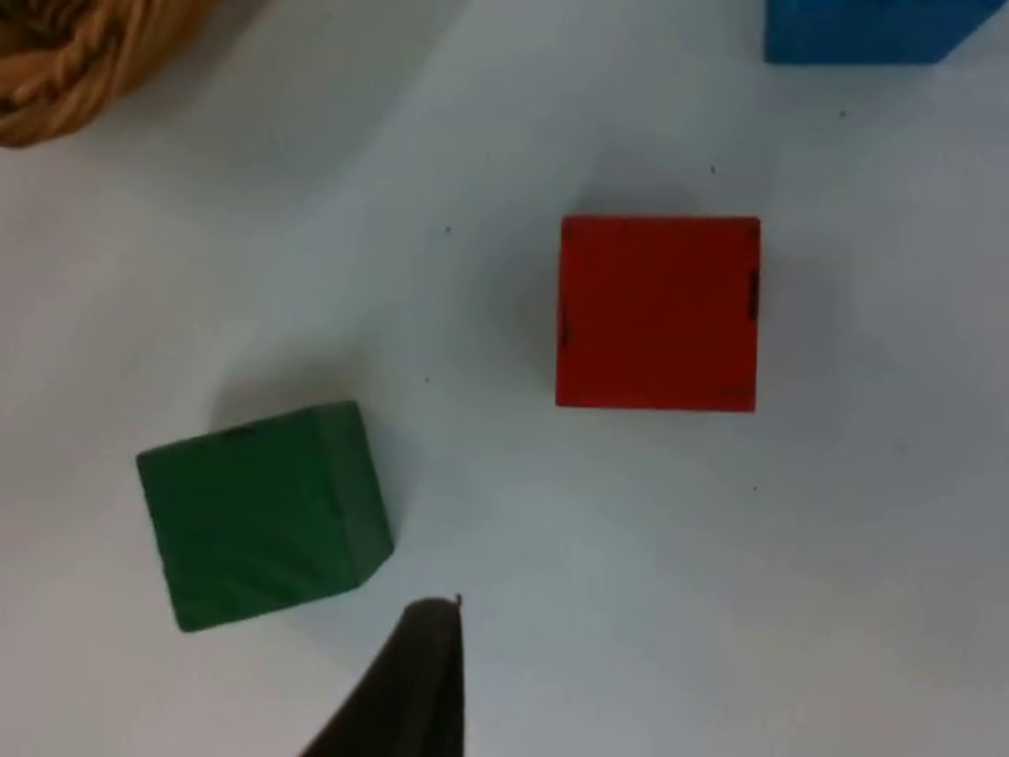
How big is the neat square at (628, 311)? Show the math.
Actual size ≈ 4.9 cm
Edge pixels: (558, 309), (755, 315)
Size in the image = √((755 − 558)² + (315 − 309)²) = 197 px
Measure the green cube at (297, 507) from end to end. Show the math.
Actual size ≈ 6.5 cm
Edge pixels: (158, 543), (378, 487)
Size in the image = √((378 − 158)² + (543 − 487)²) = 227 px
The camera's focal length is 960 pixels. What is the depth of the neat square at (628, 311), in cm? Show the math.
Distance = focal length × actual size ÷ size in the image = 960 × 4.9 ÷ 197 = 23.9 cm
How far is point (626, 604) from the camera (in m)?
0.29
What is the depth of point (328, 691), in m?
0.30
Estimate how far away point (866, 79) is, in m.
0.28
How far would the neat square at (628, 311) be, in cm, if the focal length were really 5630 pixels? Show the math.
Distance = focal length × actual size ÷ size in the image = 5630 × 4.9 ÷ 197 = 140.0 cm
